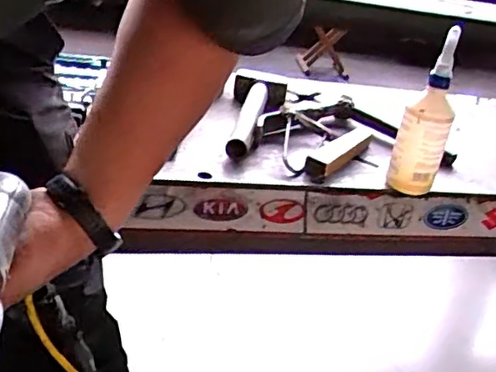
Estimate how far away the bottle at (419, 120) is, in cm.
85.2
